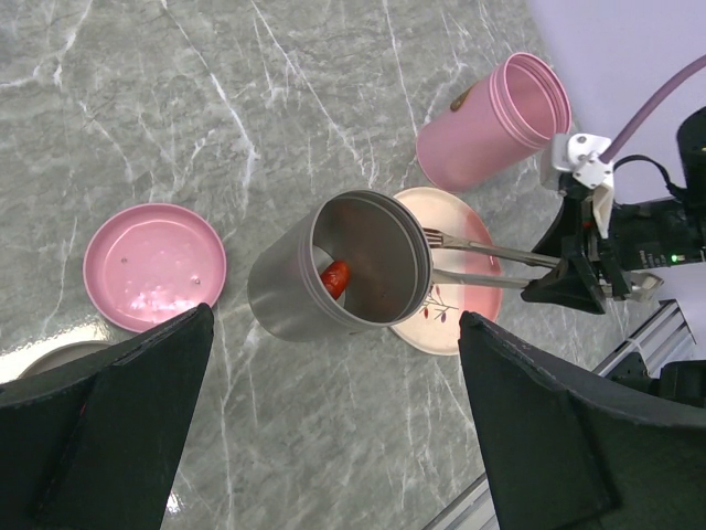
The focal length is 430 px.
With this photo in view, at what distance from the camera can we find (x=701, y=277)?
0.765 meters

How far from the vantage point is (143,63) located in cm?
42.5

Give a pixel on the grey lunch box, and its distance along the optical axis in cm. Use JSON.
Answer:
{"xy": [281, 304], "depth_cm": 36.2}

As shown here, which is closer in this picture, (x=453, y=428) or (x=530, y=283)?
(x=530, y=283)

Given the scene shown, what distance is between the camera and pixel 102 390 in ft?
0.278

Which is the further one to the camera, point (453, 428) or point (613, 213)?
point (453, 428)

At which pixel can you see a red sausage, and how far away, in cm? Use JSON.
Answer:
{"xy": [335, 278], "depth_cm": 43.2}

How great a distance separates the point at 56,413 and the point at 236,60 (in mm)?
483

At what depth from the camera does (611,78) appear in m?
0.769

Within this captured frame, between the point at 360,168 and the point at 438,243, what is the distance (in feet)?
0.502

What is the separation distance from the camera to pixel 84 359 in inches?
3.81

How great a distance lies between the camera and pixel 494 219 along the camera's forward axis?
24.37 inches

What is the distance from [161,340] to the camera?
4.36 inches

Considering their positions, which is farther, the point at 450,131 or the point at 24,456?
the point at 450,131

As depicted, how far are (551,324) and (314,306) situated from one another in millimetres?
450

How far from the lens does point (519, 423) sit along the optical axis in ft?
0.314

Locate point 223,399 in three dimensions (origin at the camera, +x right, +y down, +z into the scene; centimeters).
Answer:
(-11.7, 12.0, 39.2)

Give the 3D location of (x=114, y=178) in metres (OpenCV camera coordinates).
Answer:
(-0.215, -0.081, 0.389)

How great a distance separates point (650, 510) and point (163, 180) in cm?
43.0
